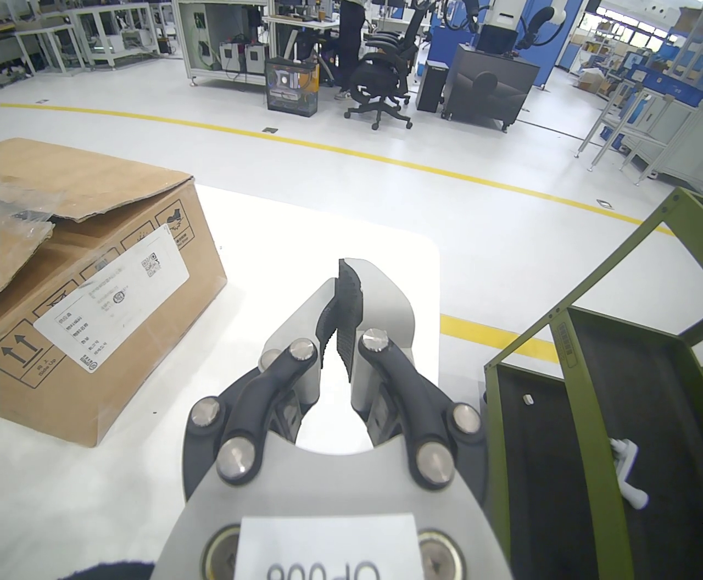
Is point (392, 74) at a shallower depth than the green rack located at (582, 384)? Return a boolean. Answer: False
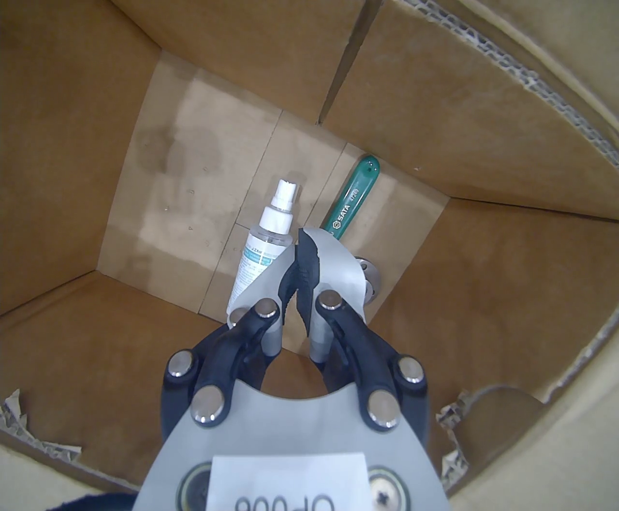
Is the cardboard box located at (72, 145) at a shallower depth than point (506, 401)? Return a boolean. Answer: False
